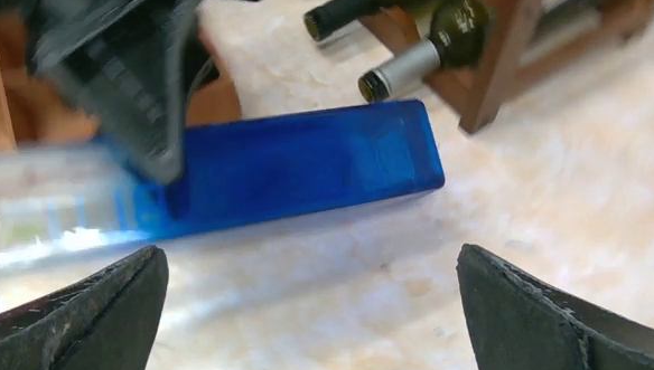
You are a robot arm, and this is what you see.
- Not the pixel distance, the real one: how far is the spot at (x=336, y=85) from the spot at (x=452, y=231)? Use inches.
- Approximately 6.9 inches
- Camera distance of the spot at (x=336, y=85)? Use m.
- Approximately 0.452 metres
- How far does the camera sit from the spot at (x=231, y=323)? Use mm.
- Approximately 337 millimetres
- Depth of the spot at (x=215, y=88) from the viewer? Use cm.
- Approximately 39.2 centimetres
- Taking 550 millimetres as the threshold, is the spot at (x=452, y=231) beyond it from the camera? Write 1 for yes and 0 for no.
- 0
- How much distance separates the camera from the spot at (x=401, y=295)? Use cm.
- Approximately 34.4 centimetres
